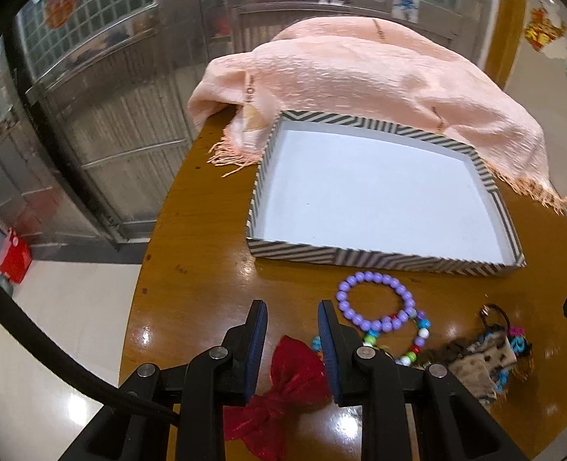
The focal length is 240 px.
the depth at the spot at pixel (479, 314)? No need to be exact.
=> The camera is 19 centimetres from the spot at pixel (479, 314).
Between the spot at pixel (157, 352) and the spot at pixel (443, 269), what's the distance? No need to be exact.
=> I'd say 30 centimetres.
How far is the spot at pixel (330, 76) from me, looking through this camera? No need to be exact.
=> 31 centimetres, roughly.
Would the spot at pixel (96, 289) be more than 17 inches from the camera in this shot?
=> Yep
